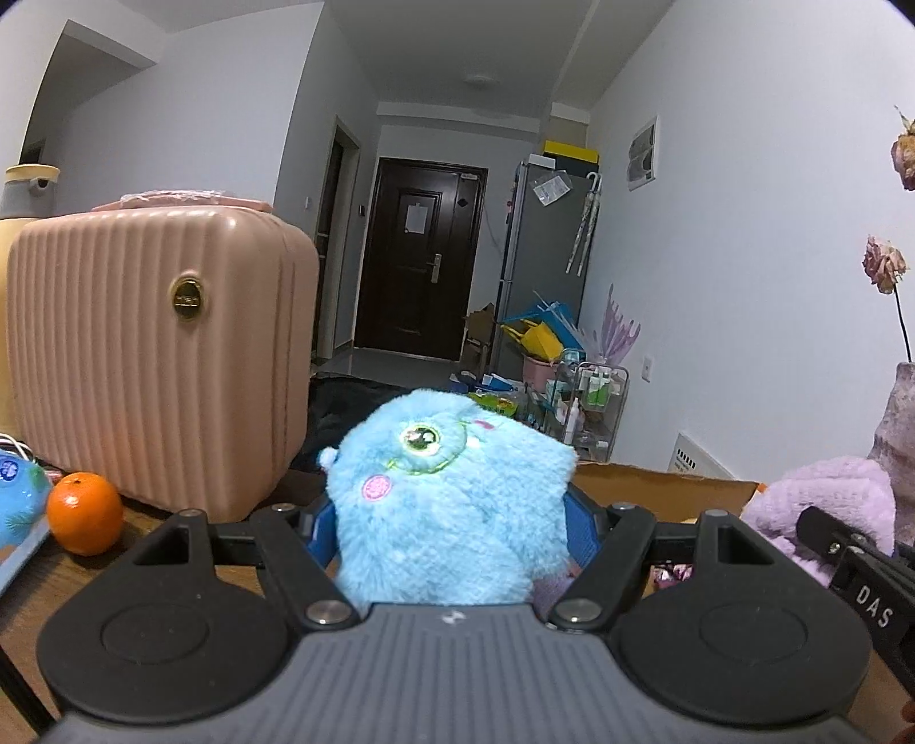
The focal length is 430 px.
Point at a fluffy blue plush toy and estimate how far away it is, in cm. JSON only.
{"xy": [452, 492], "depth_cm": 11.8}
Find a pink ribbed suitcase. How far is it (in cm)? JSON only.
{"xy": [155, 355], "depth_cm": 23.3}
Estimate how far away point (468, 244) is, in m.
4.403
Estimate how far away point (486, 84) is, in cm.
311.4
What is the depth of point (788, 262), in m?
0.792
